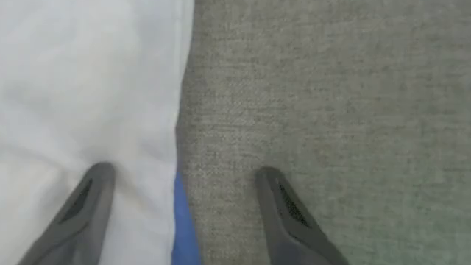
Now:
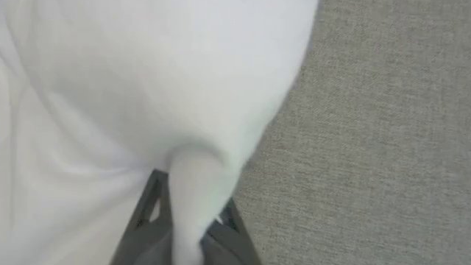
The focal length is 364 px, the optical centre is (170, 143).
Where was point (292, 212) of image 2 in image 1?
[466, 76]
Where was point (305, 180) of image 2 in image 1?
out of view
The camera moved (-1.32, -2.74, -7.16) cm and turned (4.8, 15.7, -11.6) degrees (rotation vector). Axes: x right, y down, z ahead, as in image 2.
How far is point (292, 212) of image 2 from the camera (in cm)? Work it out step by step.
Same point in image 1: (466, 76)
Lens distortion: too large to triangulate
Estimated depth ≈ 16.2 cm
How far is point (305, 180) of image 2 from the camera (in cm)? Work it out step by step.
Same point in image 1: out of view, so can't triangulate
Estimated depth ≈ 16.3 cm
